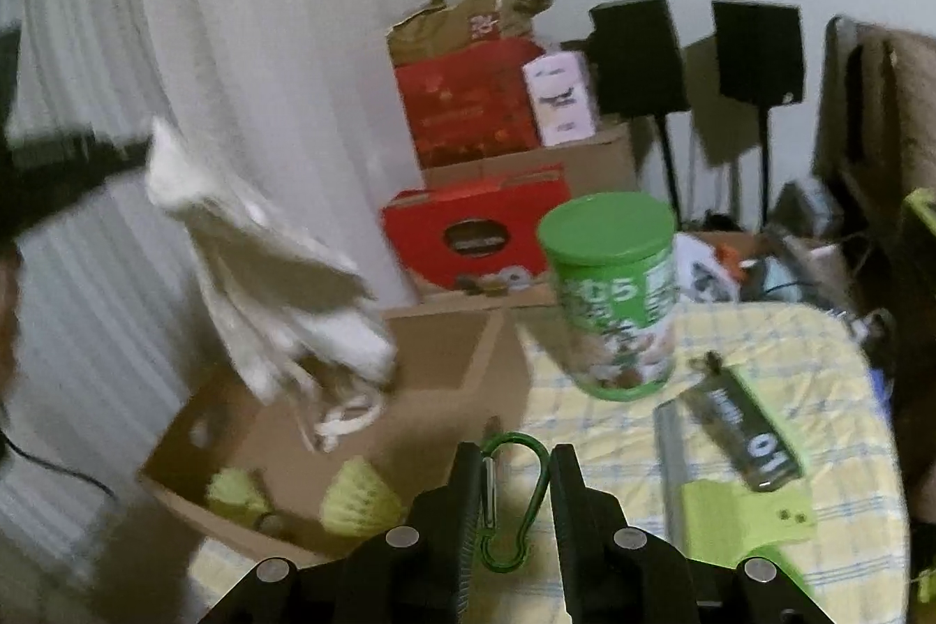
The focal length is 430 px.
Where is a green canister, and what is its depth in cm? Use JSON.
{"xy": [607, 245], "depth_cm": 27.0}
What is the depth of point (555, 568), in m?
0.256
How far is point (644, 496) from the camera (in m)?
0.281
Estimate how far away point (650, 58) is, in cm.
59.5
